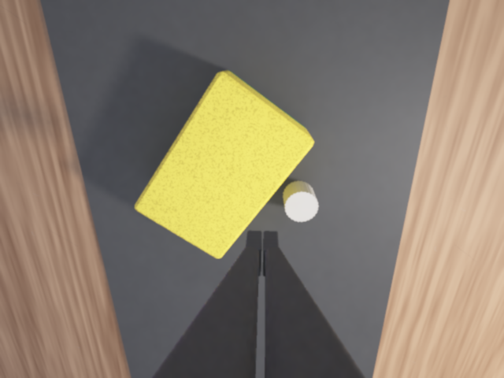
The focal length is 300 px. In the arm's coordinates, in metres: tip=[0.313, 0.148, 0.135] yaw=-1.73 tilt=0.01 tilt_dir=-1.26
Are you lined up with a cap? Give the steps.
Cap: at (300, 201)
Where the gripper would land: (262, 197)
Offset right in the picture ≈ 0.027 m
Offset up in the picture ≈ -0.011 m
Picture right, in the arm's axes = (cos(yaw), sin(yaw)) = (cos(-1.73), sin(-1.73)) = (-0.159, -0.987)
Picture up, in the arm's axes = (-sin(yaw), cos(yaw)) = (0.987, -0.159)
Move = offset right · picture right + offset up · picture up = 0.027 · (-0.159, -0.987) + (-0.011) · (0.987, -0.159) = (-0.015, -0.025) m
Goal = tip + move = (0.313, 0.148) + (-0.015, -0.025) = (0.298, 0.123) m
Length of the move = √((-0.015)² + (-0.025)²) = 0.029 m
Lined up (within 0.02 m)? 0.029 ≥ 0.02, so no
